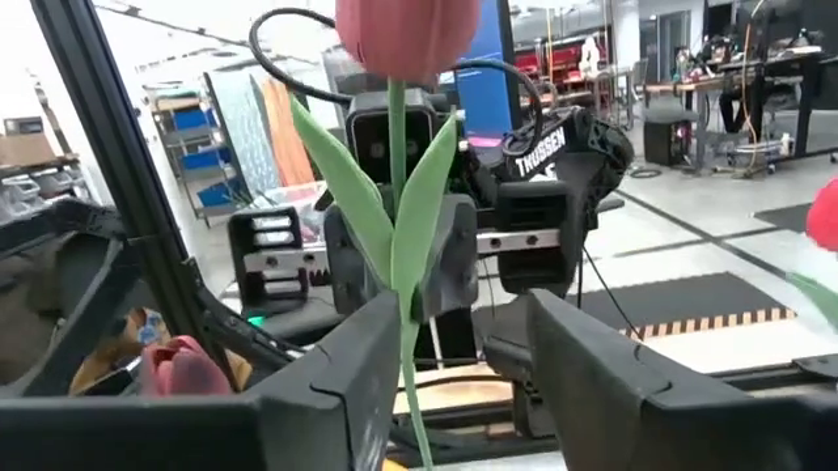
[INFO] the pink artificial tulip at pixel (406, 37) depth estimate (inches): 4.0
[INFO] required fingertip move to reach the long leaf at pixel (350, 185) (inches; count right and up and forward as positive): [-1.3, 1.0, 1.4]
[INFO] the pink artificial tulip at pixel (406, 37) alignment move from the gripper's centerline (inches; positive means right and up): [-0.6, 2.6]
